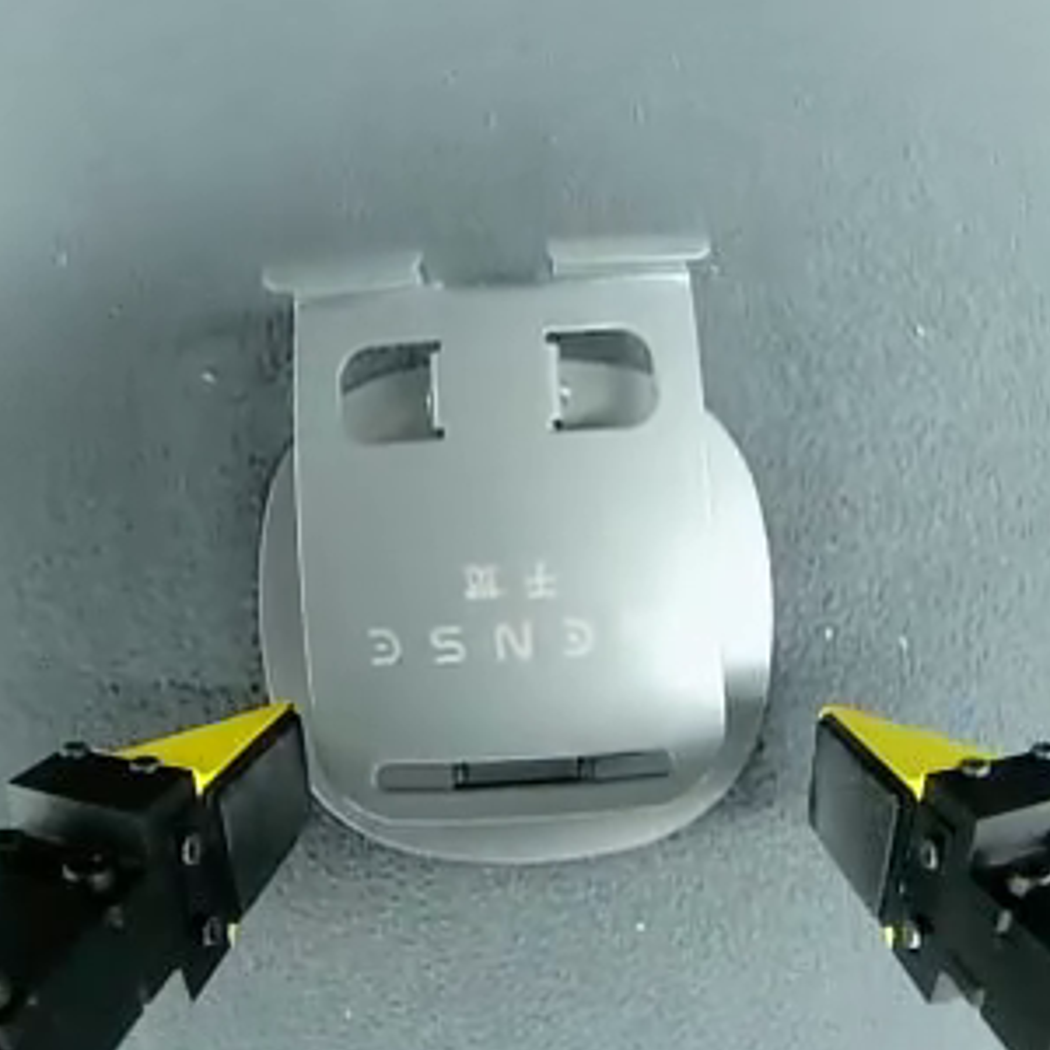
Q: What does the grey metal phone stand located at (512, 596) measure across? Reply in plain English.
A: It's about 8.3 centimeters across.
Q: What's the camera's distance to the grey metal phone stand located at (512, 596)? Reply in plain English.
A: Depth: 9.8 centimeters.
